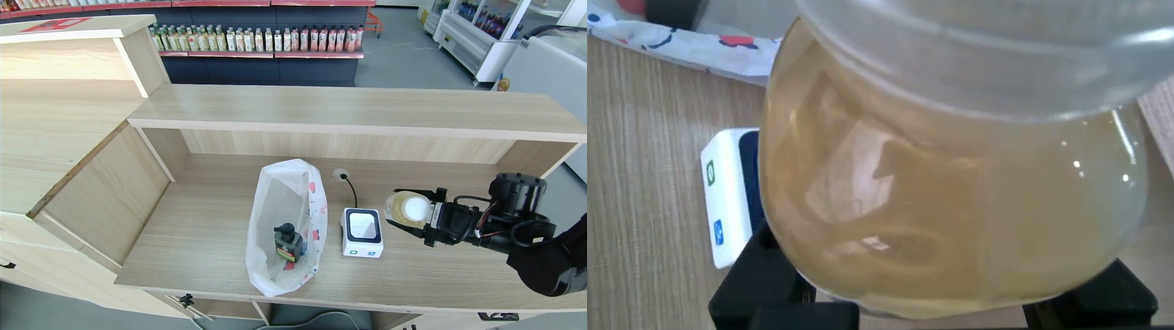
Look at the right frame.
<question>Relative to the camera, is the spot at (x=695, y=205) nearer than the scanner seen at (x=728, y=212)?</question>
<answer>no</answer>
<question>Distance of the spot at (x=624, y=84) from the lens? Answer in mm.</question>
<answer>237 millimetres</answer>
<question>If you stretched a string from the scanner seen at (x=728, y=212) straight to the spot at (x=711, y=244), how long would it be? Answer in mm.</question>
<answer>41 millimetres</answer>
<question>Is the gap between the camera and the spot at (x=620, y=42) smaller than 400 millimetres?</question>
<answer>yes</answer>
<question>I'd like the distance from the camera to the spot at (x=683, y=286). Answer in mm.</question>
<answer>219 millimetres</answer>
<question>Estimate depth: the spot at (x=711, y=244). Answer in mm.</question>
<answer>226 millimetres</answer>
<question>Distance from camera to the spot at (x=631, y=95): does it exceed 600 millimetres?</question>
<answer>no</answer>
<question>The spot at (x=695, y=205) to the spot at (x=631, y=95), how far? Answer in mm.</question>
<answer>95 millimetres</answer>
